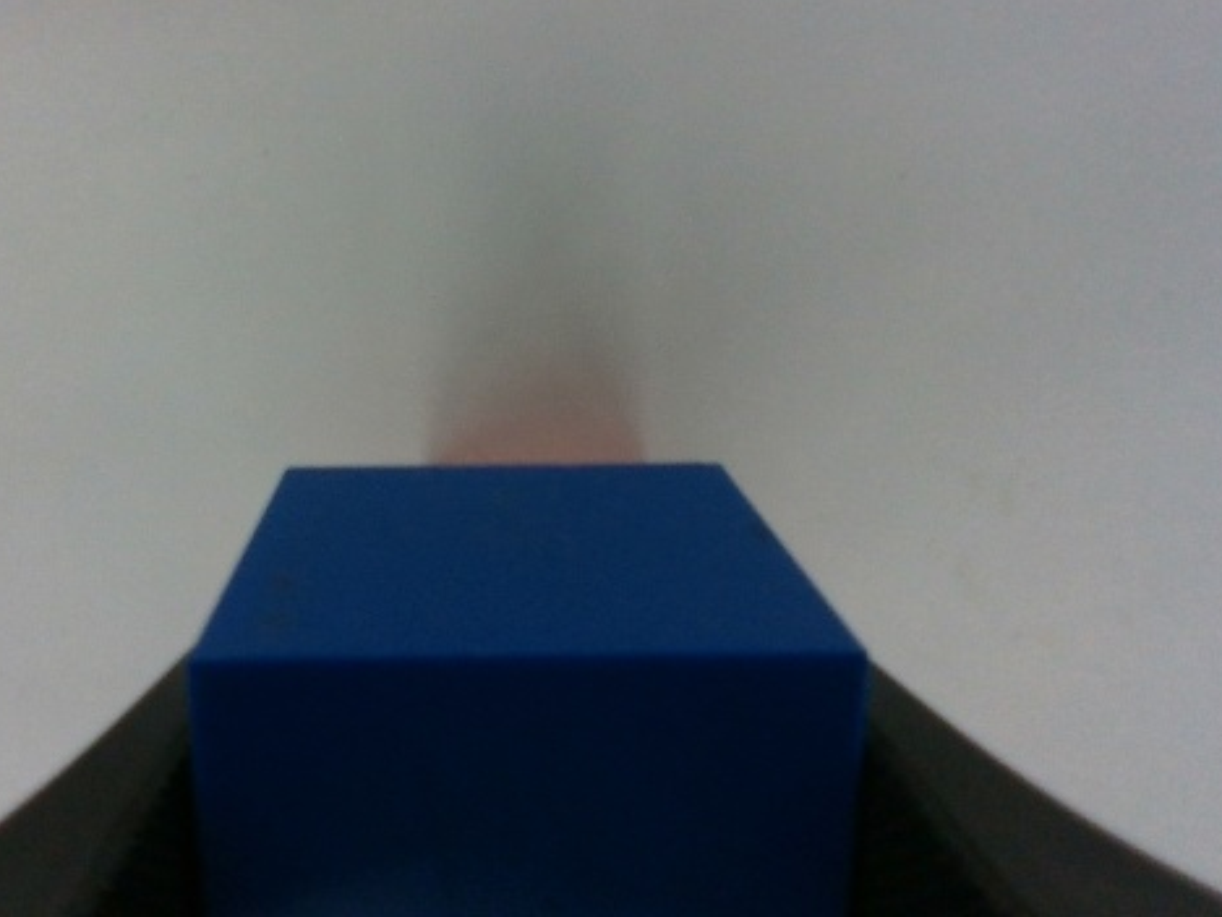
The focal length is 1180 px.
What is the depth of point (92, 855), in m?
0.08
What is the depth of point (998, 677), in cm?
24.8
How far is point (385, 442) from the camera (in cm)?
24.8
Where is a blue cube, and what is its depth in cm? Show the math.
Pixel: (528, 664)
Endpoints: (189, 691), (865, 691)
Size in pixels = 865 - 189 = 676 px
Real size: about 5.8 cm
Depth = focal length * real size / size in pixels = 1180 * 5.8 / 676 = 10.1 cm
